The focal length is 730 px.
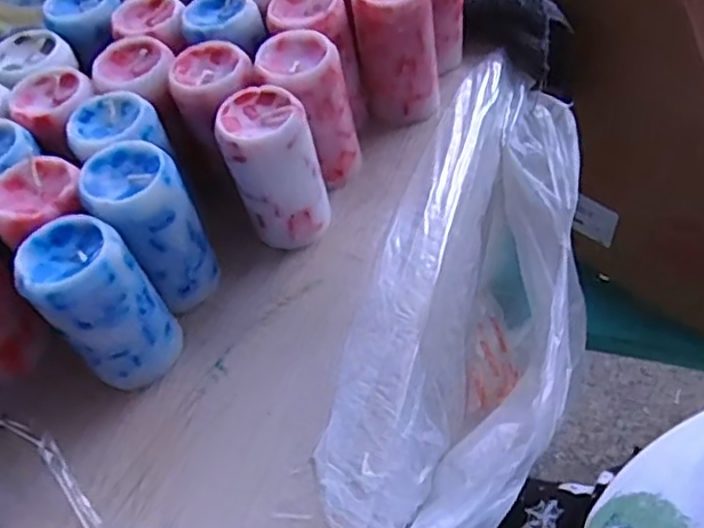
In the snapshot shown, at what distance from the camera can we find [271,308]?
439 millimetres

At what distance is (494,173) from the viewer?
1.709 feet

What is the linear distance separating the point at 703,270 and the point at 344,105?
418 mm

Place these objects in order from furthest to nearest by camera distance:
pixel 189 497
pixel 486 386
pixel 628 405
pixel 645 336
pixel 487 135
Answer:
pixel 628 405 → pixel 645 336 → pixel 486 386 → pixel 487 135 → pixel 189 497

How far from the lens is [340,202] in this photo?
0.485m

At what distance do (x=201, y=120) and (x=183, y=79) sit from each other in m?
0.027

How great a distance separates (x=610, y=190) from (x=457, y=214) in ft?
0.950

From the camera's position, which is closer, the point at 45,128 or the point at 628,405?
the point at 45,128

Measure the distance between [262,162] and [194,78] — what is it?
3.18 inches

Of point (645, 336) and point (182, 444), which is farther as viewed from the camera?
point (645, 336)

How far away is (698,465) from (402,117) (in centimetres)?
33.9

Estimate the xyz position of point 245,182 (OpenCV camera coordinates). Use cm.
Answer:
(-6.0, -4.7, 41.9)

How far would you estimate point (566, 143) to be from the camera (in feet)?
1.794

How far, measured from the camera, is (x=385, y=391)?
1.284 feet

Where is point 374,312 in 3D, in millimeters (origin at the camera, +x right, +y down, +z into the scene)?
(13, 28, 422)

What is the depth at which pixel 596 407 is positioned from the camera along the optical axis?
1168 mm

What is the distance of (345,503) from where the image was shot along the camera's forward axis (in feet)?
1.174

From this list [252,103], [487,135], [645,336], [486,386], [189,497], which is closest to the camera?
[189,497]

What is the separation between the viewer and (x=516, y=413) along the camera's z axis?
47.8 centimetres

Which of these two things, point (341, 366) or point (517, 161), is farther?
point (517, 161)

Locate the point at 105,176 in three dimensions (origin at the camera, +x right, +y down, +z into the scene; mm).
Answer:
(-129, -46, 394)

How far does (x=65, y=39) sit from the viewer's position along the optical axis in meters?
0.498

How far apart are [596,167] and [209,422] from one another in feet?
1.499
